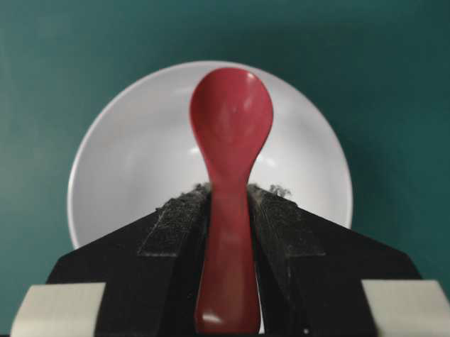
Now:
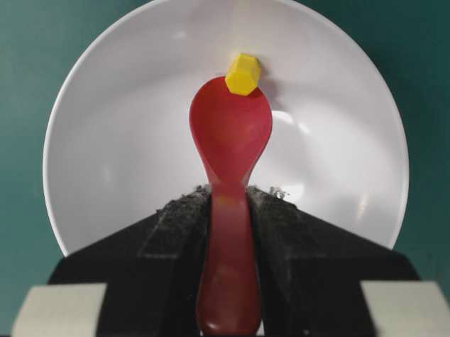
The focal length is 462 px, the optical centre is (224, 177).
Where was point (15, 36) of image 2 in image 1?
[49, 101]
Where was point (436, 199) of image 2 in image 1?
[385, 238]
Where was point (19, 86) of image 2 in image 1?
[47, 138]
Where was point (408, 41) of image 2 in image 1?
[354, 114]
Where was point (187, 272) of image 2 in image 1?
on the gripper
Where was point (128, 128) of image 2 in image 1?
[136, 167]
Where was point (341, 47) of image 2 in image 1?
[300, 104]
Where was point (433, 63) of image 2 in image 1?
[374, 130]
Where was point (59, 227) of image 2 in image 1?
[76, 231]
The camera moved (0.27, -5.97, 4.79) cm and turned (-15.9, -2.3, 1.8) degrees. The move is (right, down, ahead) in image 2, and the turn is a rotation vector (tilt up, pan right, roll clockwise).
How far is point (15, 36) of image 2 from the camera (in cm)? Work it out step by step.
Match in image 1: (49, 101)
Lens distortion: small
Without the rotation = (49, 101) rotated by (15.9, 2.3, -1.8) degrees = (51, -33)
Parallax in y = -33 - 36 = -69 px
Pixels from centre = -33 - 177 = -210 px
Depth = (focal length · move down - pixels from centre · move ahead) / parallax = (462 · (-5.97) - (-210) · 4.79) / (-69) = (-2758.14 - (-1005.9)) / (-69) = -1752.24 / (-69) = 25.4 cm
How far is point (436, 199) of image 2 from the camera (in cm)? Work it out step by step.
Match in image 1: (385, 238)
Lens distortion: small
Without the rotation = (385, 238) rotated by (15.9, 2.3, -1.8) degrees = (407, 103)
Parallax in y = 103 - 199 = -96 px
Pixels from centre = 103 - 177 = -74 px
Depth = (focal length · move down - pixels from centre · move ahead) / parallax = (462 · (-5.97) - (-74) · 4.79) / (-96) = (-2758.14 - (-354.46)) / (-96) = -2403.68 / (-96) = 25.0 cm
